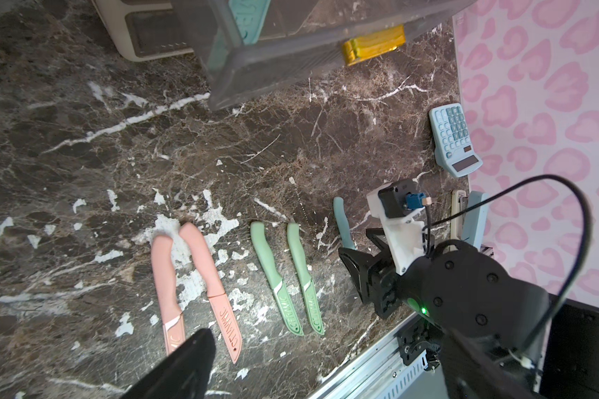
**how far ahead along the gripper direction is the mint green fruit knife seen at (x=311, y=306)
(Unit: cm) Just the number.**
18.6

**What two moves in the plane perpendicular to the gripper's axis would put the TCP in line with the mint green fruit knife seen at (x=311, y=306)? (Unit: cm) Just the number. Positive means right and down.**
-2.1, 18.9

